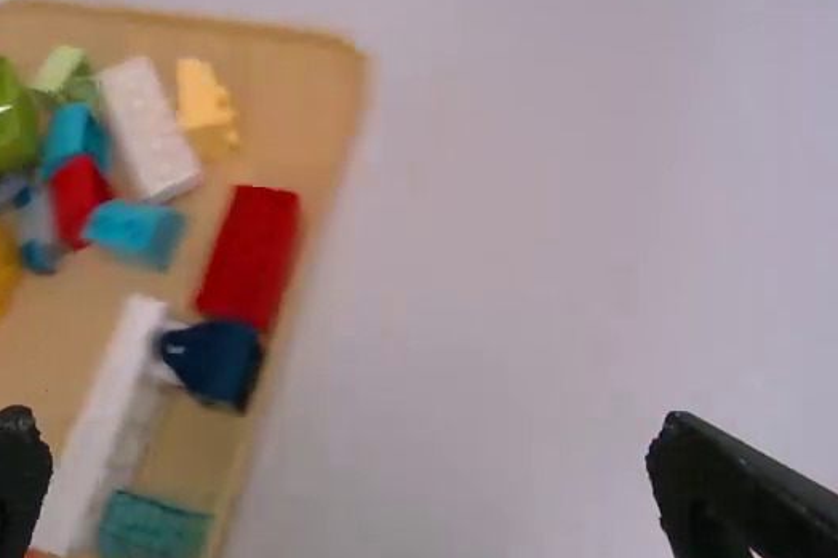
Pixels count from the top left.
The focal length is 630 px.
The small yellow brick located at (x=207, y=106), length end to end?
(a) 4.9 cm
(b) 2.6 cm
a
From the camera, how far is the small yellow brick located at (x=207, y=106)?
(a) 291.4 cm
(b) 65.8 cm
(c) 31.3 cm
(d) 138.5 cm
c
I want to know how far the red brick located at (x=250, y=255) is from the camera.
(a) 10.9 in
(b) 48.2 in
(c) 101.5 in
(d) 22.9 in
a
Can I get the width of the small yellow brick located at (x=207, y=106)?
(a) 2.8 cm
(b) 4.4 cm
a
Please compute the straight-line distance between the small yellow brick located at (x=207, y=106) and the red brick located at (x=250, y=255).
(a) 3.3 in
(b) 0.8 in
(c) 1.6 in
a
